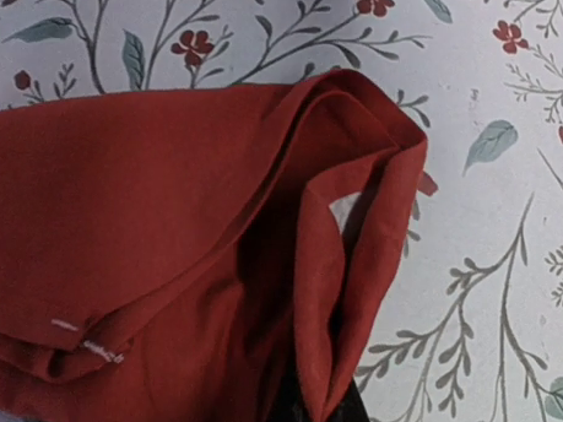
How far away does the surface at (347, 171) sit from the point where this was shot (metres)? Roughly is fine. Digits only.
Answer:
0.12
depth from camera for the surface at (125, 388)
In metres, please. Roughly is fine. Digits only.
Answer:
0.10
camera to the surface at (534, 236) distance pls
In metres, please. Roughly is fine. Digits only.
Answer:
0.13
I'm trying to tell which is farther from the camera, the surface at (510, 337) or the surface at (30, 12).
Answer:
surface at (30, 12)
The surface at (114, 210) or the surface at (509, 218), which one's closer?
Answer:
surface at (114, 210)
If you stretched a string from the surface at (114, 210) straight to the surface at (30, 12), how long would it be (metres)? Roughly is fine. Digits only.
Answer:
0.11
